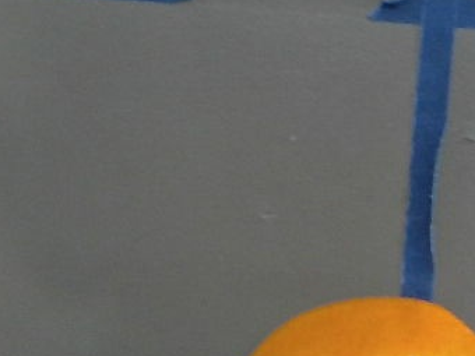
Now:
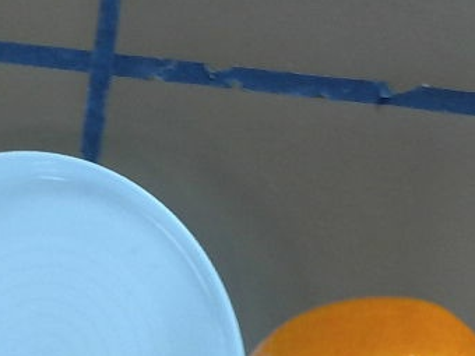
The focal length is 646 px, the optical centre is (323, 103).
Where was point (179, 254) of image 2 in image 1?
out of view
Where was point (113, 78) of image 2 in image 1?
out of view
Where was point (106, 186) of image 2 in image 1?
out of view
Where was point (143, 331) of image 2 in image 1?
out of view
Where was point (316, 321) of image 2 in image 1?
moved
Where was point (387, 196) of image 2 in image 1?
out of view
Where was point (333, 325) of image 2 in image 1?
moved
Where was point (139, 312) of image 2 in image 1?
out of view
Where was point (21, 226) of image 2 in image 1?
out of view
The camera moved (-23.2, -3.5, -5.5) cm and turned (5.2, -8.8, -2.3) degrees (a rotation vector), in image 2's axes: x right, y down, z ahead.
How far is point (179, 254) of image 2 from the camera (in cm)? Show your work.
In image 1: out of view, so can't triangulate
Depth ≈ 27.1 cm
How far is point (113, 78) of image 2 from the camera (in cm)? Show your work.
In image 1: out of view, so can't triangulate
Depth ≈ 29.0 cm
